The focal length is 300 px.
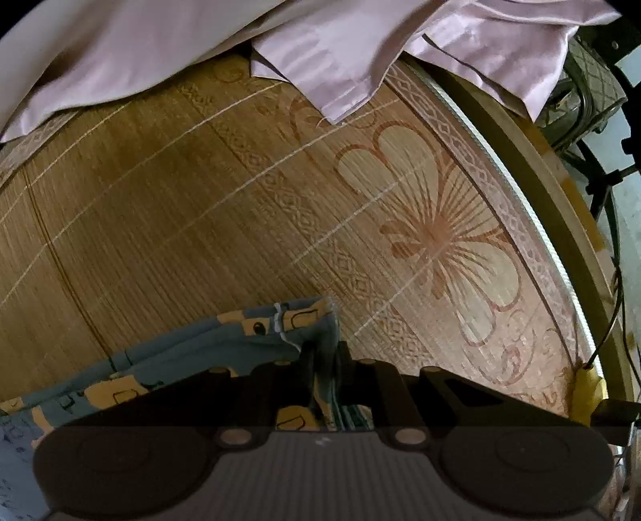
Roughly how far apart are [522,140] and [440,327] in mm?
206

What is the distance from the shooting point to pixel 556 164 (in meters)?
0.227

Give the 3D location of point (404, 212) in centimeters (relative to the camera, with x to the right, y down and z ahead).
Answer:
(6.0, -4.6, 21.4)

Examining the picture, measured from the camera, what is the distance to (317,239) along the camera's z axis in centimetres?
19.4

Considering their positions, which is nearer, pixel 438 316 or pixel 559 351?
pixel 438 316

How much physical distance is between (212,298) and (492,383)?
0.232m

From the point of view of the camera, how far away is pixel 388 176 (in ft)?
0.708

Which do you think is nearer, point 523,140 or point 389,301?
point 389,301

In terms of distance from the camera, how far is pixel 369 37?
17.8cm

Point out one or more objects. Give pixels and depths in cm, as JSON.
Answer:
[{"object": "mat", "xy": [200, 224], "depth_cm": 17.7}]

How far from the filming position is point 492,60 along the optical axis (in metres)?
0.201

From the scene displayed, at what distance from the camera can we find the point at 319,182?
0.201 meters

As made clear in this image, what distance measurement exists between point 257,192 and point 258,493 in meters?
0.178

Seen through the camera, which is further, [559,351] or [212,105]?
[559,351]

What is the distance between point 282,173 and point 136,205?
10.5cm

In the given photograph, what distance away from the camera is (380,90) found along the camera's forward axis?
0.753 ft

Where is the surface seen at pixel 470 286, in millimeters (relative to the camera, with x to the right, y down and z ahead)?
(118, 11, 221)

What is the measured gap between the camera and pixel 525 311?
235 millimetres
